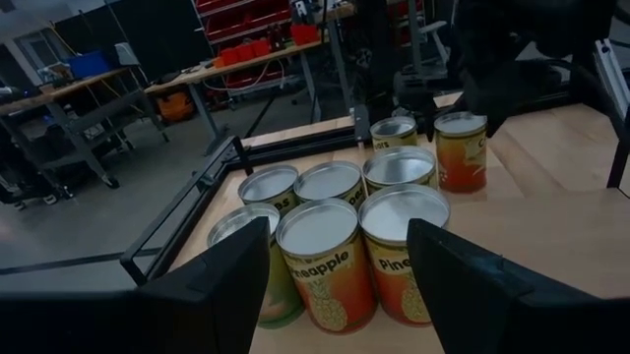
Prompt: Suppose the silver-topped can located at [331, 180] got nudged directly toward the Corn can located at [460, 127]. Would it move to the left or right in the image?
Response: right

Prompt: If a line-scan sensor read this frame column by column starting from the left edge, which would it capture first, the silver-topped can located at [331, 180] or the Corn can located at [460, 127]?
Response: the silver-topped can

